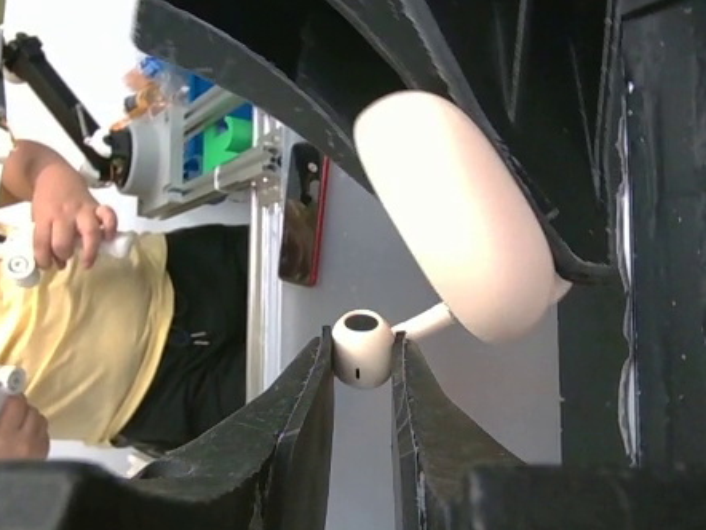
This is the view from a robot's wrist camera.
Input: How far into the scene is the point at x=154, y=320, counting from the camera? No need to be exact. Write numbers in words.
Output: One hundred one centimetres.
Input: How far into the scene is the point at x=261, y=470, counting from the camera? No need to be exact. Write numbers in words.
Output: Seven centimetres.
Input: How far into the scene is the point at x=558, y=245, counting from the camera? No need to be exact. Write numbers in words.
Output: Twelve centimetres.
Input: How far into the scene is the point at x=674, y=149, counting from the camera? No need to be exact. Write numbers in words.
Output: Thirty-seven centimetres.
